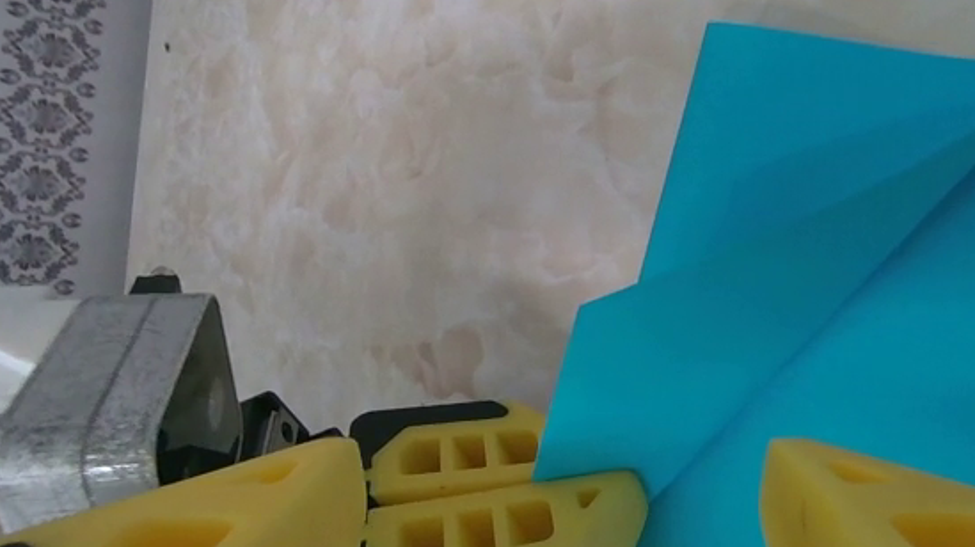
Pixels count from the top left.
Query: relative position of the paper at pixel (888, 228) wrt fingertips in gripper coords
I need it in centimeters.
Result: For the tool tip to get to the paper, move it 6.5 cm to the right, 0.8 cm up and 5.5 cm forward.
